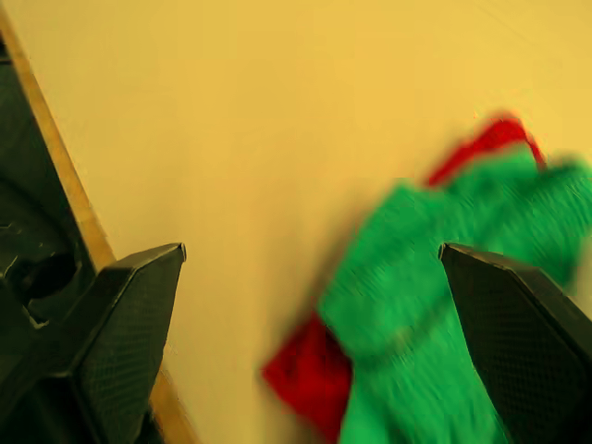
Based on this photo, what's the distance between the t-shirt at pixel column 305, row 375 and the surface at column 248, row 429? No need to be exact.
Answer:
around 0.03 metres
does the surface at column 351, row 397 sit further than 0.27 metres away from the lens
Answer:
no
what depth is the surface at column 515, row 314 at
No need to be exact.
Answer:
around 0.07 metres
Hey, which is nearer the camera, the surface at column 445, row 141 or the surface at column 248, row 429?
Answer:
the surface at column 248, row 429
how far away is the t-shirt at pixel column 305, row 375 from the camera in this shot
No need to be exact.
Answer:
around 0.14 metres
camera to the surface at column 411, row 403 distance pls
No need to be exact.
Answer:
around 0.12 metres
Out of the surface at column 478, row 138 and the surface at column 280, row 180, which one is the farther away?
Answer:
the surface at column 478, row 138
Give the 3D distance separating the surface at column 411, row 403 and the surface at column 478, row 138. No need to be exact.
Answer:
around 0.17 metres
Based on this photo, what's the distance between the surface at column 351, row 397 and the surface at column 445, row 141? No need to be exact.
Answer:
around 0.17 metres
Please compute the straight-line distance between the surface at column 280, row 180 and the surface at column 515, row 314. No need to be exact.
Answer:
around 0.14 metres
